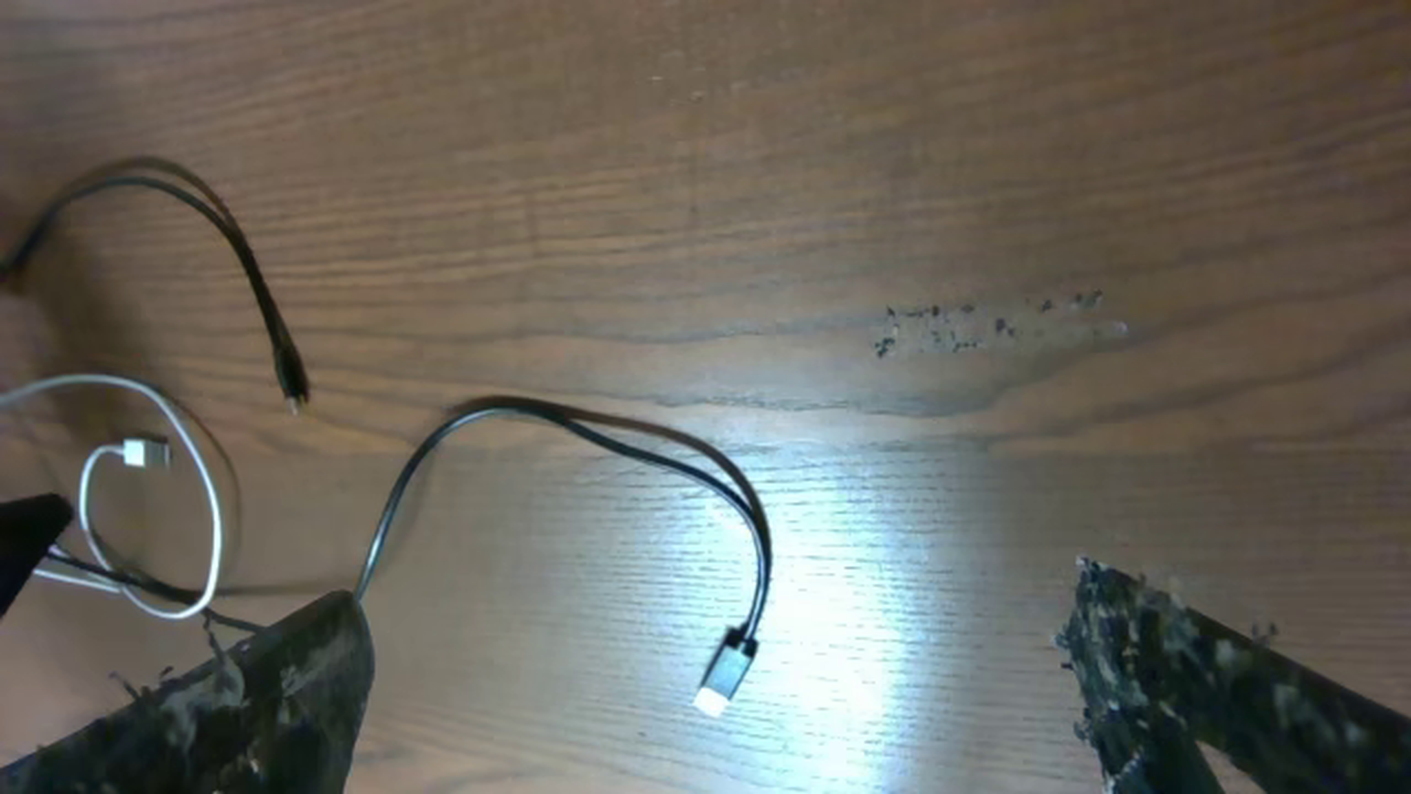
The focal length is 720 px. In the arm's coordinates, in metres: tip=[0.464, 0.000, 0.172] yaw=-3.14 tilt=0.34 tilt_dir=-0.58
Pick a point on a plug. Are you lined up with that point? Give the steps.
Plug: at (733, 660)
Going straight down, the gripper lands at: (840, 375)
Offset right in the picture: about -0.039 m
Offset up in the picture: about -0.131 m
Picture right, in the arm's axes = (cos(yaw), sin(yaw)) = (cos(-3.14), sin(-3.14)) = (-1.000, -0.002)
Picture up, in the arm's axes = (-sin(yaw), cos(yaw)) = (0.002, -1.000)
Move = offset right * picture right + offset up * picture up = -0.039 * (-1.000, -0.002) + (-0.131) * (0.002, -1.000) = (0.039, 0.131) m
Goal = tip + move = (0.464, 0.000) + (0.039, 0.131) = (0.503, 0.131) m
Length of the move = sqrt(0.039^2 + 0.131^2) = 0.137 m
Lined up (within 0.02 m)? 0.137 >= 0.02, so no
